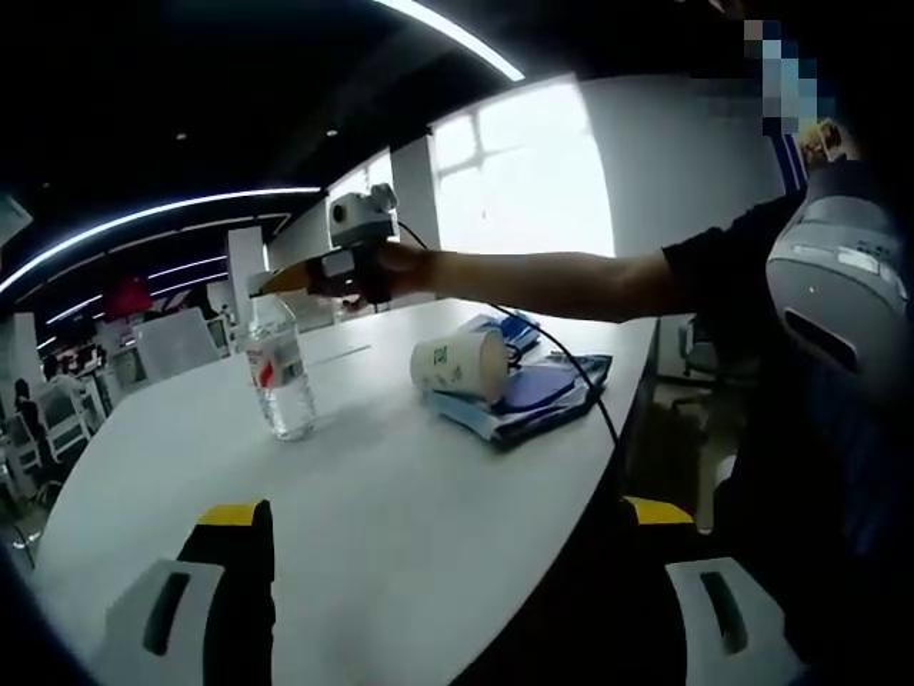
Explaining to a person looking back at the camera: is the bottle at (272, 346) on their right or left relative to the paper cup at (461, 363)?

Right.

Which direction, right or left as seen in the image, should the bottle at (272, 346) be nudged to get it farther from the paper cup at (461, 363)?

Left.

